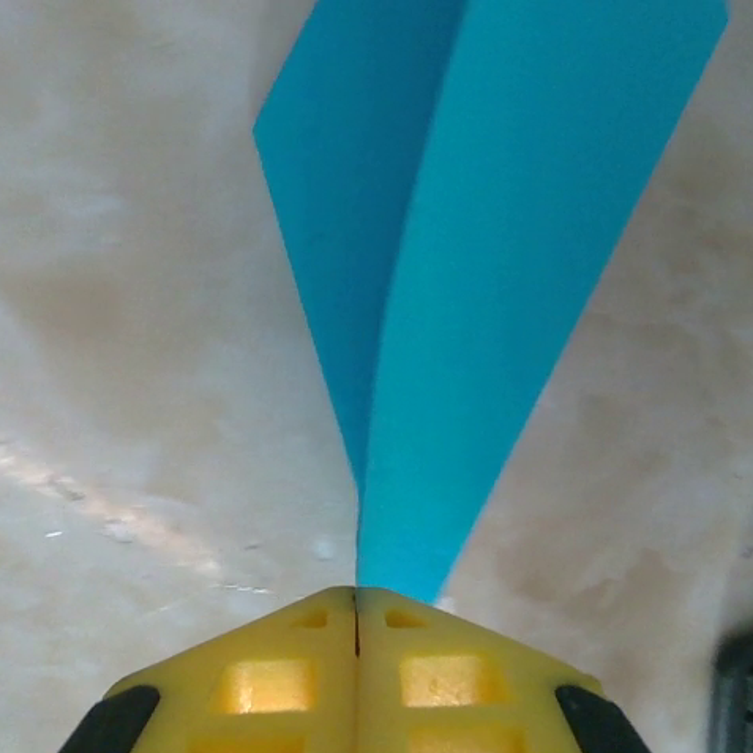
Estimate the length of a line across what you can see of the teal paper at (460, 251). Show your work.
True size ≈ 9.4 cm
Edges: (261, 152), (580, 312)
Size in pixels = √((580 - 261)² + (312 - 152)²) = 357 px
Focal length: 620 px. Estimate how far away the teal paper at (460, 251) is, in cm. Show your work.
Distance from the camera = focal length × true size / size in pixels = 620 × 9.4 / 357 = 16.3 cm
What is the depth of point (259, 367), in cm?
15.7
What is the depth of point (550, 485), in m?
0.19
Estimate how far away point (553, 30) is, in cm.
14.9
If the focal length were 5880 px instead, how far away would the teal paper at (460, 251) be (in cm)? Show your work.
Distance from the camera = focal length × true size / size in pixels = 5880 × 9.4 / 357 = 154.8 cm
